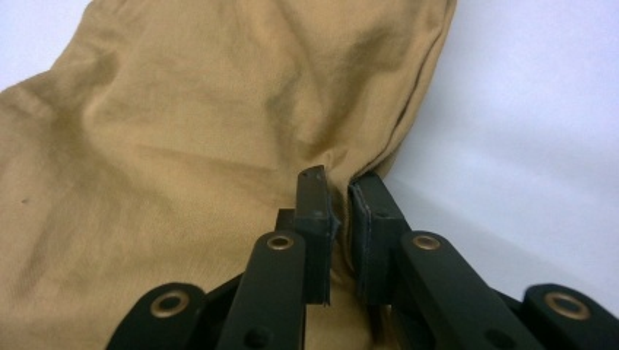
**Compared with the spot at (613, 104), is the spot at (390, 282) farther from the camera?**
no

**Let me know the depth of the tan cloth at (181, 131). (Unit: centimetres) Leave out the unit.**
11.7

**Estimate the camera's range to the spot at (332, 131). (Unit: centimetres) Leave out the unit.**
10.4

**is the camera less than 5 centimeters away from the spot at (231, 148)**
no

**How far is the spot at (375, 67) from me, looking through this camera, in centimetres? Leave out the unit.**
10.3

